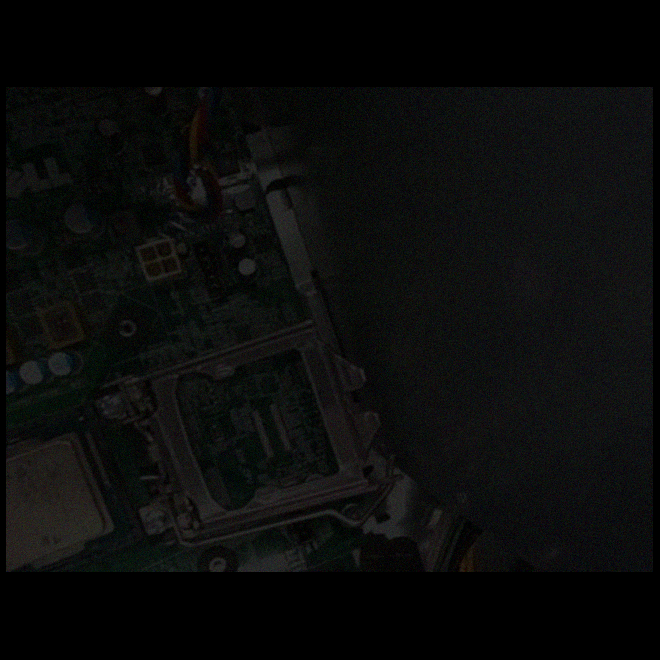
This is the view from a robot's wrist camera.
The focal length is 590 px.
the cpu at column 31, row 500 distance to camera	15.8 centimeters.
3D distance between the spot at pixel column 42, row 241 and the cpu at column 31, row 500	7.0 centimeters.
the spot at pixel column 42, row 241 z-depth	16.6 centimeters.
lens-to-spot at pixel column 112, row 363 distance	17.0 centimeters.
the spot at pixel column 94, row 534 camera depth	16.2 centimeters.
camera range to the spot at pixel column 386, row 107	9.1 centimeters.
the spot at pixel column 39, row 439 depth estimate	16.1 centimeters.
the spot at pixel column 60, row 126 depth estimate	16.9 centimeters.
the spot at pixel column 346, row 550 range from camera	18.1 centimeters.
